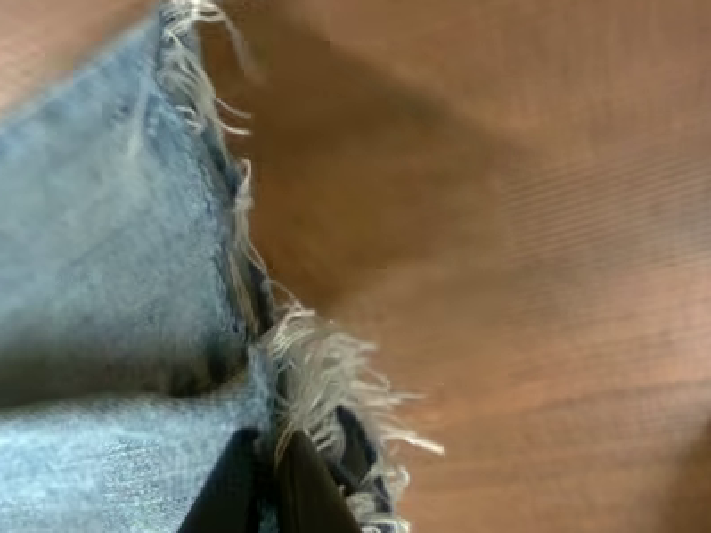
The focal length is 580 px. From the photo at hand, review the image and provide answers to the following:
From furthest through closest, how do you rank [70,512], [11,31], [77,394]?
[70,512] > [77,394] > [11,31]

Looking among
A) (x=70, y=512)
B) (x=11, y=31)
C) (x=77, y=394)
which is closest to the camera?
(x=11, y=31)

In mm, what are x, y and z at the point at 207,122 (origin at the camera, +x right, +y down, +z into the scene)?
(-45, -44, 169)

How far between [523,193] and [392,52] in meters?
0.055

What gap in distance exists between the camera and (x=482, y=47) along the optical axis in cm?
15.9

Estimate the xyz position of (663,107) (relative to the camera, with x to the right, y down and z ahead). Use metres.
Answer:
(0.080, -0.042, 0.163)

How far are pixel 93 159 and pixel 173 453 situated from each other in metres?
0.111

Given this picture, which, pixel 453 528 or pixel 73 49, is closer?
pixel 73 49

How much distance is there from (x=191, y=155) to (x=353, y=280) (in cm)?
6.4

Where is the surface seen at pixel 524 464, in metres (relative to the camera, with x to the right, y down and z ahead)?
(0.056, 0.067, 0.208)

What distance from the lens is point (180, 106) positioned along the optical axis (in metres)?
0.167

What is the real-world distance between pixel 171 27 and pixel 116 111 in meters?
0.031

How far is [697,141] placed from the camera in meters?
0.166

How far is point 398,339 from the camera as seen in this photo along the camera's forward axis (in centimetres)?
19.3

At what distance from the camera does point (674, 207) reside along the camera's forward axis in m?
0.173

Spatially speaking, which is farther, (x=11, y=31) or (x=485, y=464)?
(x=485, y=464)

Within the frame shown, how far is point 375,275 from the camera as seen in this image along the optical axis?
0.185m

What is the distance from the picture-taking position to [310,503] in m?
0.067

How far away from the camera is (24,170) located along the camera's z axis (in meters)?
0.177

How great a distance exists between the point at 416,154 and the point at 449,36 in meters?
0.033

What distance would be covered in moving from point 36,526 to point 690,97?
0.917 feet

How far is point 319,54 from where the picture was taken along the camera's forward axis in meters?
0.161

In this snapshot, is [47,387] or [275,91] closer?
[275,91]
